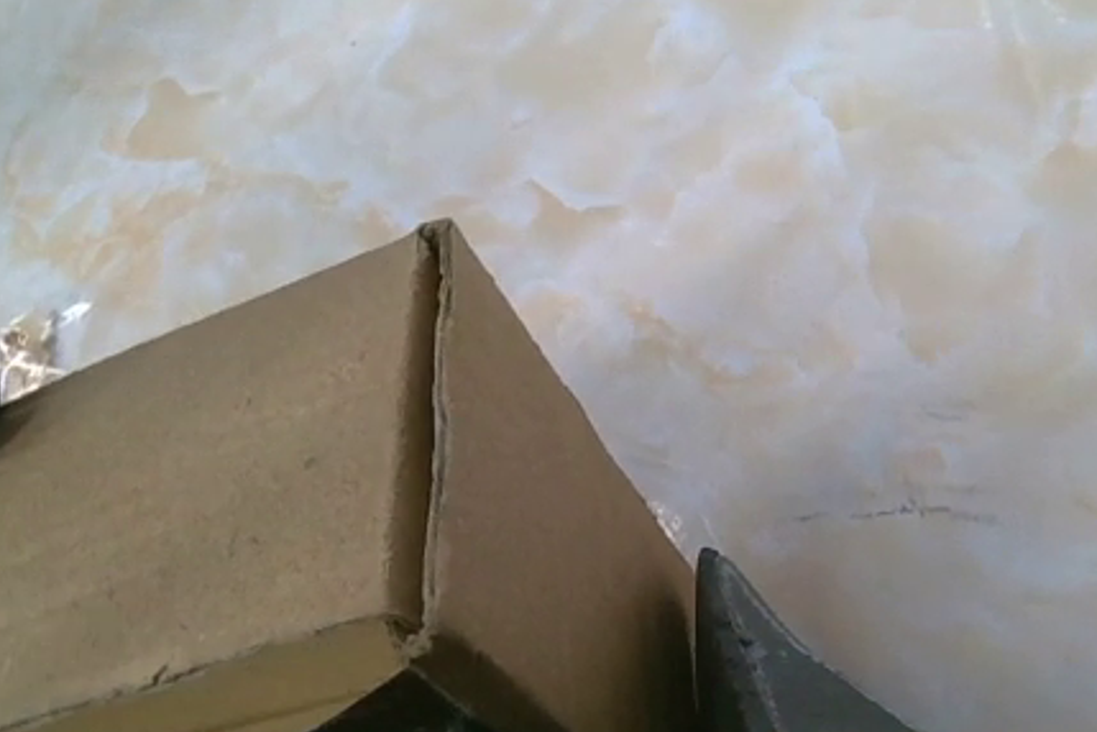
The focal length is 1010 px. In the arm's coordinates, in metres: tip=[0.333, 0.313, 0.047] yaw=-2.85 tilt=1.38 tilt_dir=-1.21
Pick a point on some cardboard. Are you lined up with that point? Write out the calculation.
Cardboard: pixel (343, 482)
Spot straight below the gripper: (629, 582)
Offset right in the picture ≈ -0.005 m
Offset up in the picture ≈ -0.012 m (as if seen from straight overhead; perspective puts the point's pixel above the landing spot)
Picture right, in the arm's axes = (cos(yaw), sin(yaw)) = (cos(-2.85), sin(-2.85)) = (-0.958, -0.287)
Picture up, in the arm's axes = (-sin(yaw), cos(yaw)) = (0.287, -0.958)
Move = offset right × picture right + offset up × picture up = -0.005 × (-0.958, -0.287) + (-0.012) × (0.287, -0.958) = (0.001, 0.013) m
New position = tip + move = (0.333, 0.313) + (0.001, 0.013) = (0.334, 0.326) m
Distance to move = √(0.001² + 0.013²) = 0.013 m
Lined up (within 0.02 m)? 0.013 < 0.02, so yes
